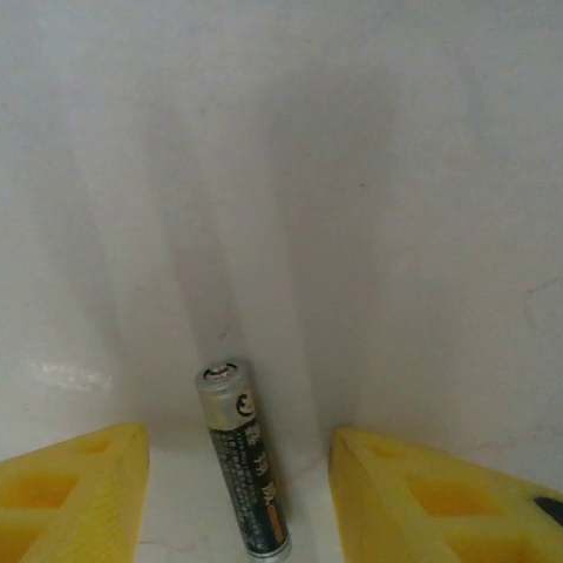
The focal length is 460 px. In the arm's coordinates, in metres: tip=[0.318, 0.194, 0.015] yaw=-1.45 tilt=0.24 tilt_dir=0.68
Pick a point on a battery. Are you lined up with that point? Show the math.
Battery: pixel (242, 468)
Going straight down, the gripper lands at: (240, 446)
Gap right in the picture ≈ 0.001 m
Gap up in the picture ≈ 0.001 m
Picture right, in the arm's axes = (cos(yaw), sin(yaw)) = (cos(-1.45), sin(-1.45)) = (0.121, -0.993)
Picture up, in the arm's axes = (-sin(yaw), cos(yaw)) = (0.993, 0.121)
Move = gap right · picture right + gap up · picture up = 0.001 · (0.121, -0.993) + 0.001 · (0.993, 0.121) = (0.001, -0.001) m
New position = tip + move = (0.318, 0.194) + (0.001, -0.001) = (0.319, 0.193) m
Distance to move = √(0.001² + (-0.001)²) = 0.001 m
Lined up (within 0.02 m)? 0.001 < 0.02, so yes
